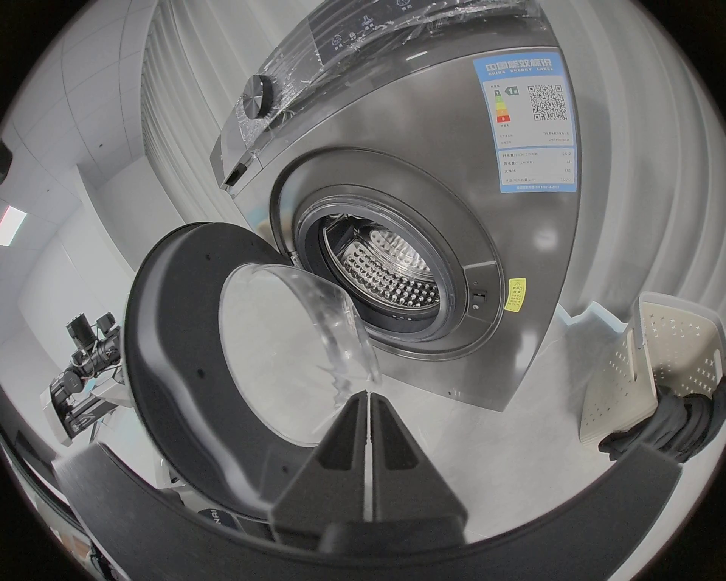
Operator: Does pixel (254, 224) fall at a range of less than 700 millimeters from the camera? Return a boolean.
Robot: true
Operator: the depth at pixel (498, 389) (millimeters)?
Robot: 356 millimeters, roughly.
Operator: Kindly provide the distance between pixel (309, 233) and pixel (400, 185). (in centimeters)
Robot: That's roughly 21.8 centimeters.
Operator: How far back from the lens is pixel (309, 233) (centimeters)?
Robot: 35.8 centimeters or so.
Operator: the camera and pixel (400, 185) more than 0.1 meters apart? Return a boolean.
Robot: true
